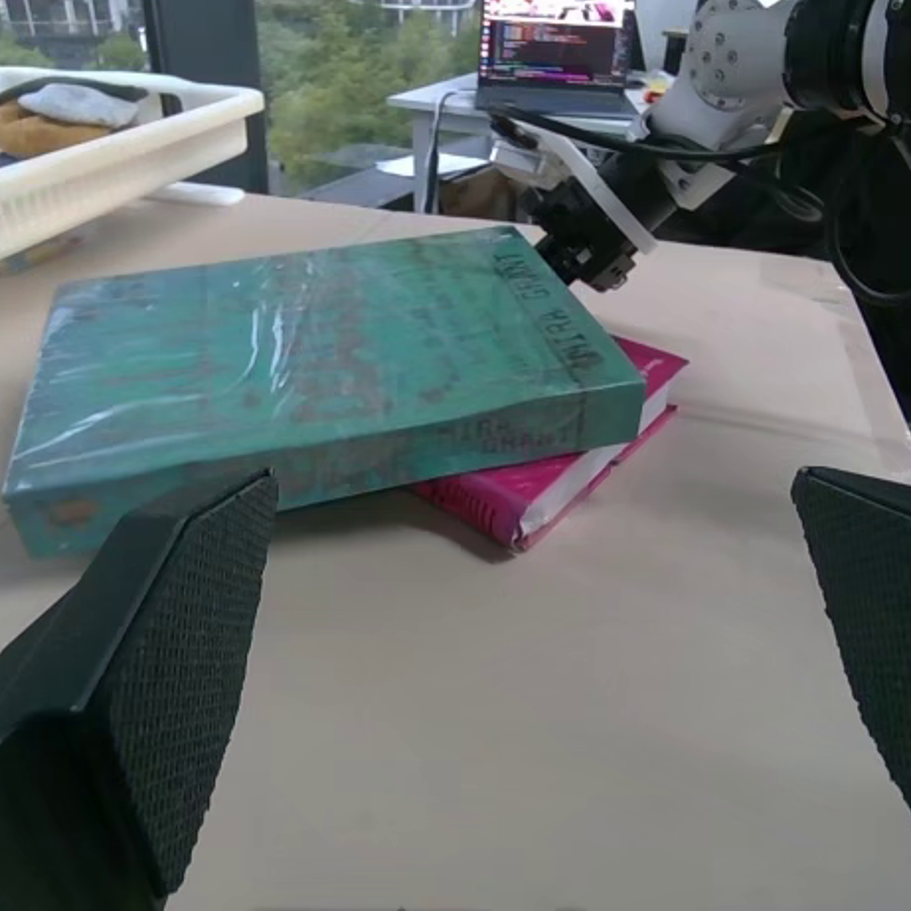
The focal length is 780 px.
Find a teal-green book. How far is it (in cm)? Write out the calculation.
Position in the image: (356, 368)
Endpoints: (21, 428), (589, 315)
Span in the image = √((589 - 21)² + (428 - 315)²) = 579 px
Actual span ≈ 24.4 cm
Depth = focal length · actual span / span in the image = 780 · 24.4 / 579 = 32.9 cm
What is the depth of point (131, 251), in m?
0.57
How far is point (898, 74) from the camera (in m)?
0.31
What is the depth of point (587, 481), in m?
0.34
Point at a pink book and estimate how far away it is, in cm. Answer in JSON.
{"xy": [510, 504], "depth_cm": 29.9}
